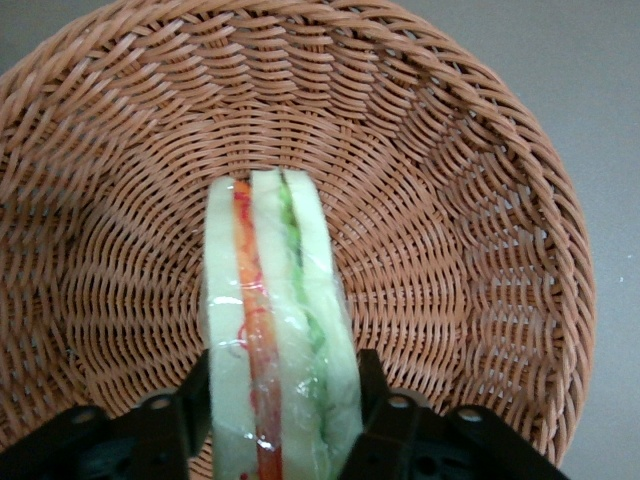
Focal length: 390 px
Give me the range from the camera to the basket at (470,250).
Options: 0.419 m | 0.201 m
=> 0.201 m
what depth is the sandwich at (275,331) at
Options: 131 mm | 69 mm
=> 131 mm
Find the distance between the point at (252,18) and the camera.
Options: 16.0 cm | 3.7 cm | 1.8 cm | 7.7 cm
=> 16.0 cm
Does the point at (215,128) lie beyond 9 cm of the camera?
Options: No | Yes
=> Yes
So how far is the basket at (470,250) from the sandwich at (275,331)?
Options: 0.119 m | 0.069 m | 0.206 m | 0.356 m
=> 0.119 m
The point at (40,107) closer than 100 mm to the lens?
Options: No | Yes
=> No
